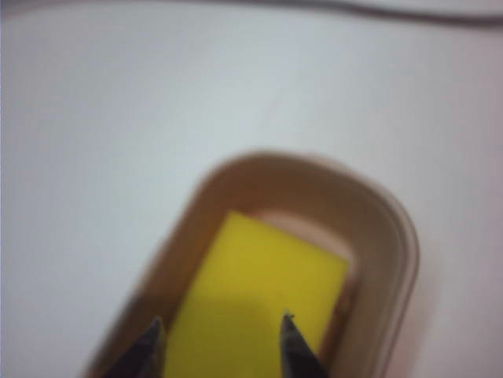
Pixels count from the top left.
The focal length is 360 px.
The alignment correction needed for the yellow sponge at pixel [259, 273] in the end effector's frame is 0.009 meters right and 0.043 meters down.
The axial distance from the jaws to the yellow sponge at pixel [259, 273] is 0.071 meters.
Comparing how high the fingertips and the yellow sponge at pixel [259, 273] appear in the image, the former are lower.
